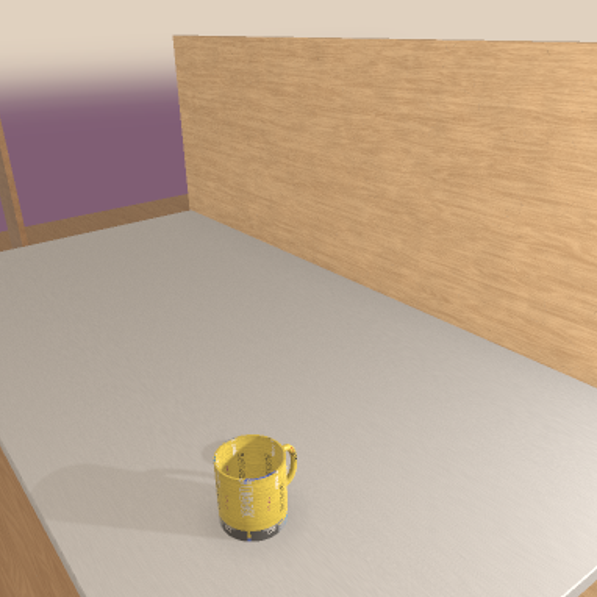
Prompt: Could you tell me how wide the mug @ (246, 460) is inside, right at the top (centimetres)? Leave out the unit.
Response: 9.2

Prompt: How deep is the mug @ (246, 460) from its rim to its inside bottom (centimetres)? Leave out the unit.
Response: 9.8

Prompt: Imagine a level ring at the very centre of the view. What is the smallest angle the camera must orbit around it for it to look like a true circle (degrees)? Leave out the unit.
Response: 66

